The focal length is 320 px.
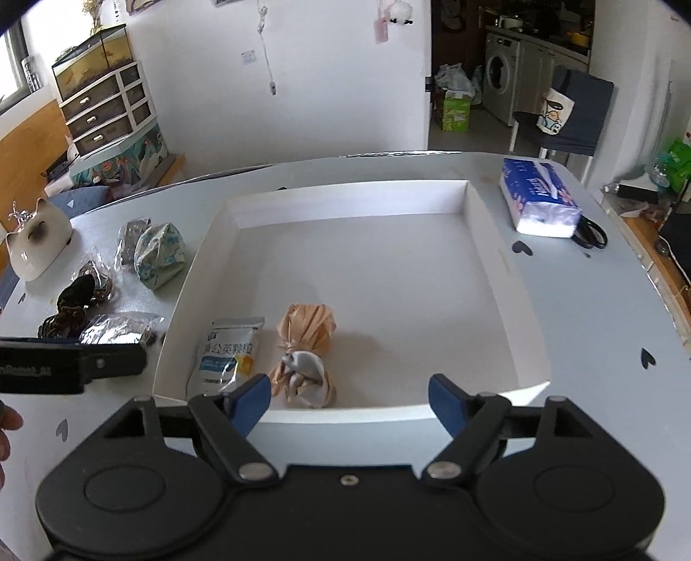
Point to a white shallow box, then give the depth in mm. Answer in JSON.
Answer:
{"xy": [346, 203], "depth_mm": 401}

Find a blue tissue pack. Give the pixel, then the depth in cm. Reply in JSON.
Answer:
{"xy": [540, 199], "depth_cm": 33.7}

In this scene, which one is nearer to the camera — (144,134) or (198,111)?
(144,134)

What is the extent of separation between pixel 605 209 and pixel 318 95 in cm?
159.2

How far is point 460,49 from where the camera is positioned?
2.321 meters

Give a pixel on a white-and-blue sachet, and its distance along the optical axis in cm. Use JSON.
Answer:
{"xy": [227, 356], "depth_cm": 28.8}

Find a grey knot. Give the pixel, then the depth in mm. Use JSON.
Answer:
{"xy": [307, 345], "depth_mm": 274}

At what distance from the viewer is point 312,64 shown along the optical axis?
0.988 meters

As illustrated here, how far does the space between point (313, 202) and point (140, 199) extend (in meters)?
0.421

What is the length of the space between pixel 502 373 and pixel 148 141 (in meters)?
1.465

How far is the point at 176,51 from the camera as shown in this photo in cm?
84.8

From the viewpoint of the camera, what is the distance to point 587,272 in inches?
12.92

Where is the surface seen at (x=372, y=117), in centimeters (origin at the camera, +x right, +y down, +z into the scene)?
(8.1, -76.1, 118.8)

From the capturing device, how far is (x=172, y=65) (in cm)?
89.3

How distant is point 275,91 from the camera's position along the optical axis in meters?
1.068

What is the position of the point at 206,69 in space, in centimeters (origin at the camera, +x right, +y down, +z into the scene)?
(-58.7, -92.6, 94.4)

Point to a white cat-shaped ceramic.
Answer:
[37,242]

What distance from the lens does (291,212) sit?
16.10 inches

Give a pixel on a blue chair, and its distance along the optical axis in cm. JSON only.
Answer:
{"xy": [575, 112], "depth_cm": 107.7}

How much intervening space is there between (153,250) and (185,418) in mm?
354

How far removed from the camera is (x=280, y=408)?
0.856 feet

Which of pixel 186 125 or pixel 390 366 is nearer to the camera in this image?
pixel 390 366
